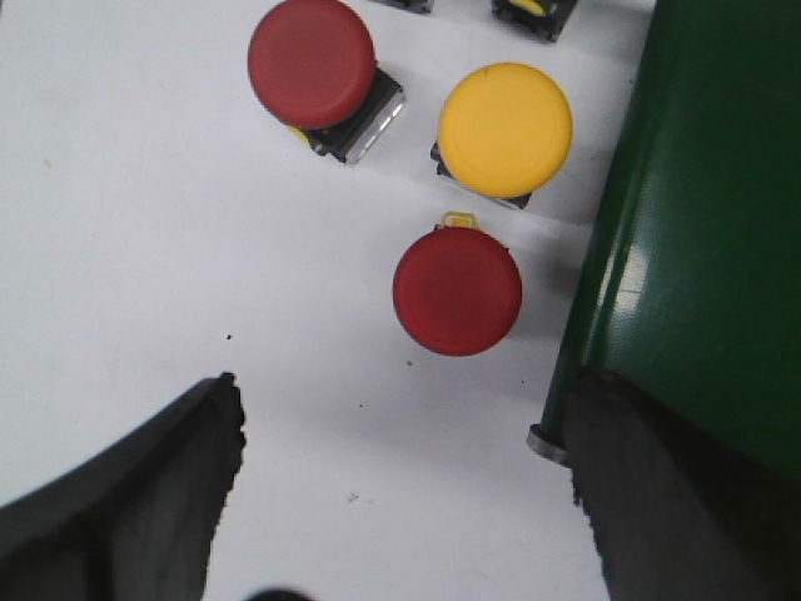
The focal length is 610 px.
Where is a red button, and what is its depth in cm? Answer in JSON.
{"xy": [457, 288], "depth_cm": 18.0}
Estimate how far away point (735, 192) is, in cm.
17.8
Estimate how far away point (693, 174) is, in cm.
17.9
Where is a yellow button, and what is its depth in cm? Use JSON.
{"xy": [503, 129], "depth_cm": 17.7}
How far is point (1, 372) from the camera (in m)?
0.278
